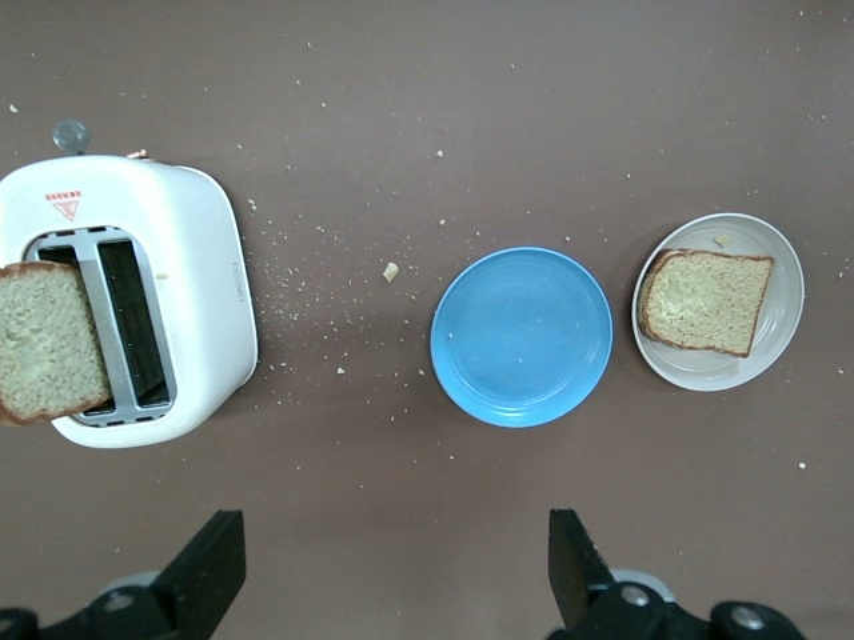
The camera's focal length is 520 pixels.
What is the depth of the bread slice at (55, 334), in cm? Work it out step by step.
Physical size ≈ 10.7 cm
Edges: (55, 263), (55, 416)
Apparent size = 416 − 263 = 153 px
Depth = focal length × physical size / apparent size = 520 × 10.7 / 153 = 36.4 cm
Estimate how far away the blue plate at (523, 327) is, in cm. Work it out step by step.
Physical size ≈ 19.8 cm
Edges: (521, 247), (521, 427)
Apparent size = 427 − 247 = 180 px
Depth = focal length × physical size / apparent size = 520 × 19.8 / 180 = 57.2 cm
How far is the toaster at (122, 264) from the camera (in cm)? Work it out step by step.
Physical size ≈ 21.5 cm
Edges: (100, 156), (160, 441)
Apparent size = √((160 − 100)² + (441 − 156)²) = 291 px
Depth = focal length × physical size / apparent size = 520 × 21.5 / 291 = 38.4 cm
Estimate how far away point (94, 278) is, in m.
0.377
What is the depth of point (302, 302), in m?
0.550
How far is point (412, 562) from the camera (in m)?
0.622
